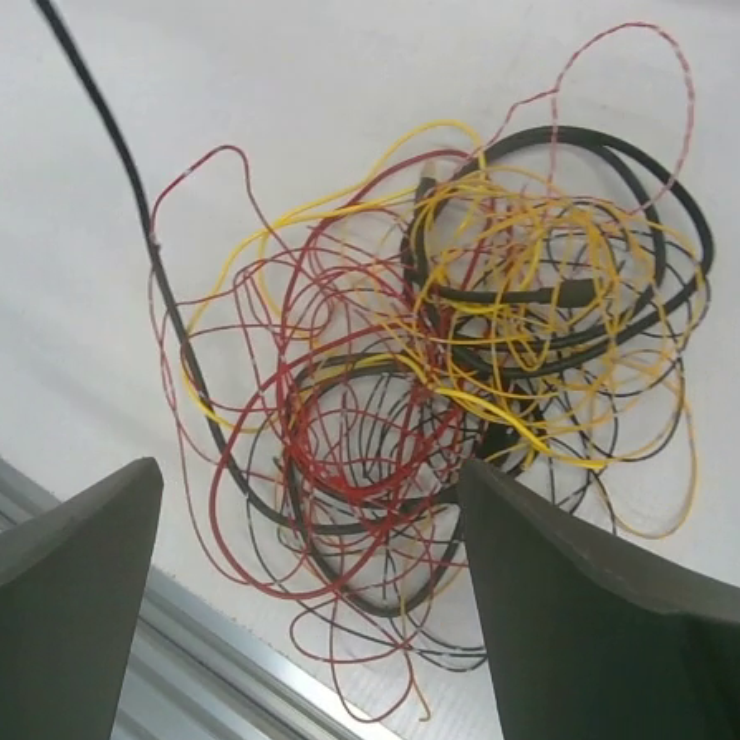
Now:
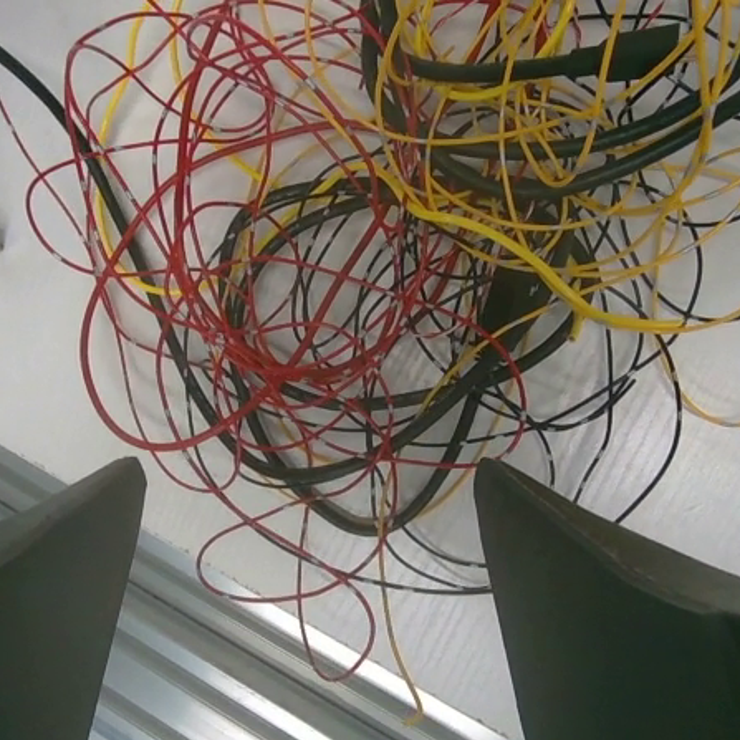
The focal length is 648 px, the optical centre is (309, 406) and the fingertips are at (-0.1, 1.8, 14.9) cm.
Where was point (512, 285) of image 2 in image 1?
[494, 433]
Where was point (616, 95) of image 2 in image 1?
[565, 316]
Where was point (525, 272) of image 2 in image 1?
[505, 425]
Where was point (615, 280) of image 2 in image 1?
[561, 432]
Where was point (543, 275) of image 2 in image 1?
[515, 426]
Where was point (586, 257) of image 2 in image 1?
[540, 416]
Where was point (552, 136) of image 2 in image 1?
[529, 338]
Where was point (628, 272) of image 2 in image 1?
[570, 428]
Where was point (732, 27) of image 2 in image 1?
[634, 281]
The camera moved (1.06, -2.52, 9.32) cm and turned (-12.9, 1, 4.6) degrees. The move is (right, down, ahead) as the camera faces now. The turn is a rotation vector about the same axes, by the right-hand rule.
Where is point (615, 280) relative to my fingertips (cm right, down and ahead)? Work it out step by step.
Same point in image 1: (561, 432)
Lens distortion: small
Without the rotation = (561, 432) rotated by (12.9, -1, -4.6) degrees = (548, 265)
Shift in x = 548 - 615 = -67 px
Pixels from centre = 548 - 309 = 239 px
Depth = (focal length · move right - pixels from centre · move ahead) / shift = (648 · 1.06 - 239 · 9.32) / (-67) = (686.88 - 2227.48) / (-67) = -1540.6 / (-67) = 23.0 cm
Right of the camera = (x - centre x) · depth / focal length = (615 - 309) · 23.0 / 648 = 10.9 cm
Down from the camera = (y - centre y) · depth / focal length = (280 - 406) · 23.0 / 648 = -4.5 cm
From the fingertips = (right, down, depth) - fingertips = (10.9, -4.5, 23.0) - (-0.1, 1.8, 14.9) = (11.0, -6.3, 8.1) cm
Is that point where the fingertips would close? no
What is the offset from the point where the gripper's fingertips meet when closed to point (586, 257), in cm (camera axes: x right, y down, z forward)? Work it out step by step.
Same point in image 1: (540, 416)
Lens distortion: small
Without the rotation = (540, 416) rotated by (12.9, -1, -4.6) degrees = (527, 250)
Shift in x = 527 - 586 = -59 px
Pixels from centre = 527 - 309 = 218 px
Depth = (focal length · move right - pixels from centre · move ahead) / shift = (648 · 1.06 - 218 · 9.32) / (-59) = (686.88 - 2031.76) / (-59) = -1344.88 / (-59) = 22.8 cm
Right of the camera = (x - centre x) · depth / focal length = (586 - 309) · 22.8 / 648 = 9.7 cm
Down from the camera = (y - centre y) · depth / focal length = (257 - 406) · 22.8 / 648 = -5.2 cm
From the fingertips = (right, down, depth) - fingertips = (9.7, -5.2, 22.8) - (-0.1, 1.8, 14.9) = (9.8, -7.0, 7.9) cm
Is that point where the fingertips would close? no
